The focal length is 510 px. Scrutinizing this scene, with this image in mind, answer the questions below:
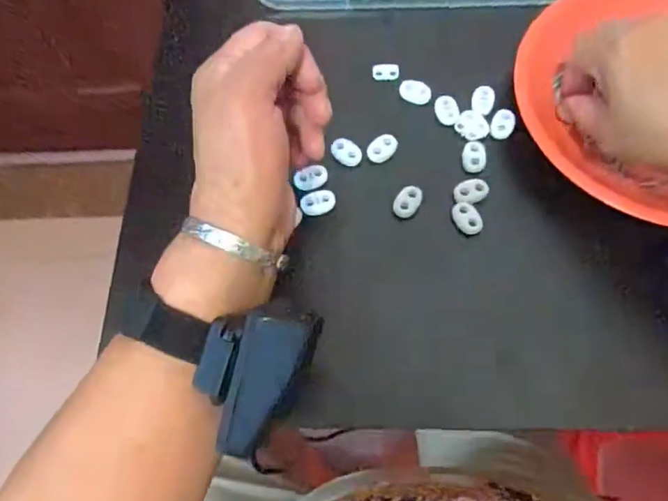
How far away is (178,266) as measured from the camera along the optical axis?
0.793 feet

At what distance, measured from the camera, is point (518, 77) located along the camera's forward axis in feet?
1.12

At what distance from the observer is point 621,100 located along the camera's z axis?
0.27m

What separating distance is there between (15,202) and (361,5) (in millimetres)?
1491

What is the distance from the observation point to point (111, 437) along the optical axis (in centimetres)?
23.2

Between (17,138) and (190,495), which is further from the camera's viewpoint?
(17,138)

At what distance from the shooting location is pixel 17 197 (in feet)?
5.01

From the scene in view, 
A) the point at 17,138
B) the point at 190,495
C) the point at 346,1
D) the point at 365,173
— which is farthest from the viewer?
the point at 17,138

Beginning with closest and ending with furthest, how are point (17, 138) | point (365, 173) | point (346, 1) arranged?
point (365, 173)
point (346, 1)
point (17, 138)

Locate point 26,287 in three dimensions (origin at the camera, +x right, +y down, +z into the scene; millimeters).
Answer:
(-936, 112, 1563)

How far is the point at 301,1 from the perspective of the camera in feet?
1.27

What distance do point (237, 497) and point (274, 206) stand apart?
31.7 cm

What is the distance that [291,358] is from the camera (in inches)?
8.82

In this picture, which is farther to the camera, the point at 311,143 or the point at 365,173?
the point at 365,173

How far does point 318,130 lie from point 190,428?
6.68 inches

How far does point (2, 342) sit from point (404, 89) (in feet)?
5.24

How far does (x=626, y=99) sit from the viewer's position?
0.27m

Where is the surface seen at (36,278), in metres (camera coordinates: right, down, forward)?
(-0.922, 0.085, 1.591)

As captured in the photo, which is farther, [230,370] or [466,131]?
[466,131]

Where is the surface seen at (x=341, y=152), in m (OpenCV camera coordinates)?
(0.005, -0.066, 0.344)

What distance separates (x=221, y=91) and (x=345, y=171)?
125mm

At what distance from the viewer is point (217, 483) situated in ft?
1.47

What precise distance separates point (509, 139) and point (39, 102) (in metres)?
1.57
